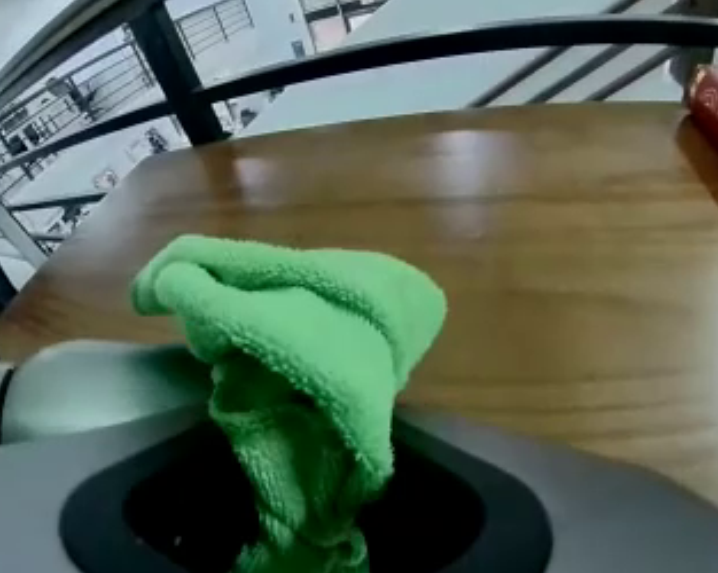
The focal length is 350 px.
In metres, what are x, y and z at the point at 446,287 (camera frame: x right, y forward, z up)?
(0.052, 0.206, -0.001)

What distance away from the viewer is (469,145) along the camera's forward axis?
0.290 meters

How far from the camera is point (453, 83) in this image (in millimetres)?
1626

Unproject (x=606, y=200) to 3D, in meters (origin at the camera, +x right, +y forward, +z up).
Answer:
(0.175, 0.214, 0.054)

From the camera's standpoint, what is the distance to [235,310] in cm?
7.4

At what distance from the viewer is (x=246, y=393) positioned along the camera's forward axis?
0.083 meters

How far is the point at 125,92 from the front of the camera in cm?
373.5

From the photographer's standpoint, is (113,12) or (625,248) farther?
(113,12)

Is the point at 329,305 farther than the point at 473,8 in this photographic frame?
No

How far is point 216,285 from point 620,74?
215.0 cm

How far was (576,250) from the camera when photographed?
198 mm

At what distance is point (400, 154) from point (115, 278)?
0.296 meters

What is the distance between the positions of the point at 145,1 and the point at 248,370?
56.4cm

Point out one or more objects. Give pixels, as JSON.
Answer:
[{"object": "green cloth", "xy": [299, 310]}]

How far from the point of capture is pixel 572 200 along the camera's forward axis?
222mm

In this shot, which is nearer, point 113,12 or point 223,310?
point 223,310

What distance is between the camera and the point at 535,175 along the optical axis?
0.809 feet

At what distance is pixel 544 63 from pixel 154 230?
1902 mm
